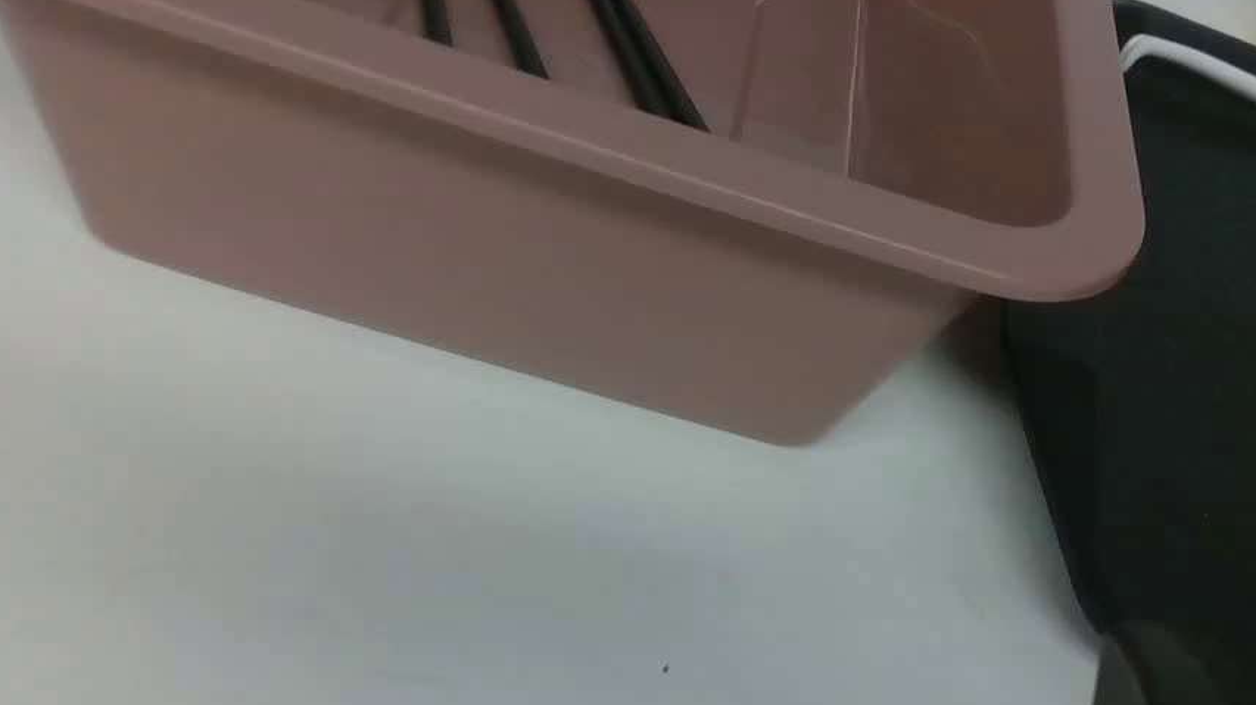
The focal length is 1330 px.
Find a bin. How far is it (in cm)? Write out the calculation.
Location: (510, 240)
Opposite edges: (52, 143), (1133, 143)
Apparent size = 1133 - 52 = 1081 px
True size ≈ 20.6 cm
Distance from the camera = focal length · true size / apparent size = 1330 · 20.6 / 1081 = 25.3 cm
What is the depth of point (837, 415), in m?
0.284
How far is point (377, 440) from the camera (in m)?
0.268
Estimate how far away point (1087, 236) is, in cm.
23.7
